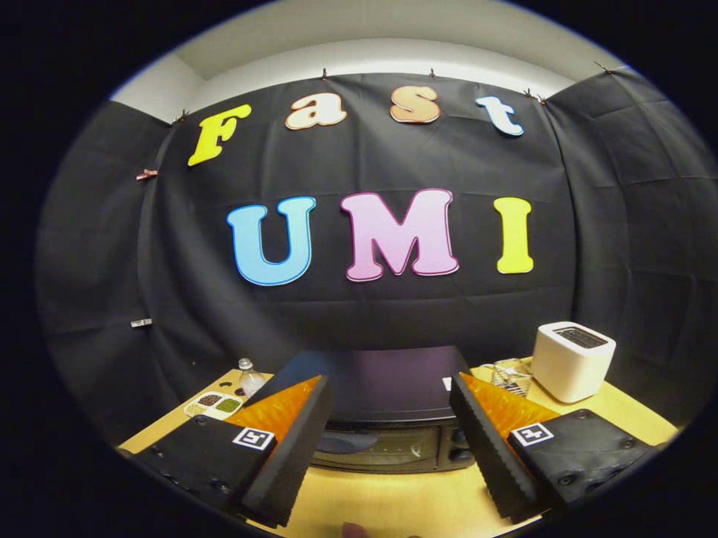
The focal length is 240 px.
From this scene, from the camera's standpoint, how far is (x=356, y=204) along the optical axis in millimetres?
746

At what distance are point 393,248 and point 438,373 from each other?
497mm

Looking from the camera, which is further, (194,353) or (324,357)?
(194,353)

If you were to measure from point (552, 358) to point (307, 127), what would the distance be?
3.597 feet

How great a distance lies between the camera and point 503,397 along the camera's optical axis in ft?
0.296

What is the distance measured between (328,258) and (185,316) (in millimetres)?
624

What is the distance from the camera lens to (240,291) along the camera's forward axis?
769 mm

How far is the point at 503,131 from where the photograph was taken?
0.713 m

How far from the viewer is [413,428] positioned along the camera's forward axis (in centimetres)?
21.8

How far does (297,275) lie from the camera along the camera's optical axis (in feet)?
2.504

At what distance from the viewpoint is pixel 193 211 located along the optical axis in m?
0.764

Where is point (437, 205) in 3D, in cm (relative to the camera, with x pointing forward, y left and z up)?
(73.4, -24.5, 23.6)

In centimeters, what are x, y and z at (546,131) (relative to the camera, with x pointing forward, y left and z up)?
(69.0, -82.4, 75.8)

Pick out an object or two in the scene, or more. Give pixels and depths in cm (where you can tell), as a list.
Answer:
- desk (388, 501)
- divided tray (215, 404): 47.2 cm
- small wire basket (511, 376)
- white slot toaster (571, 360): 30.6 cm
- small clear bottle (250, 379)
- dark toaster oven (384, 418): 23.0 cm

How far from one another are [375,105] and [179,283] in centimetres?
106.7

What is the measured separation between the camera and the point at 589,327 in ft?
2.179

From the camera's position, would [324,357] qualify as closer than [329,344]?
Yes

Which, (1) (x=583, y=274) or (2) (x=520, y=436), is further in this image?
(1) (x=583, y=274)
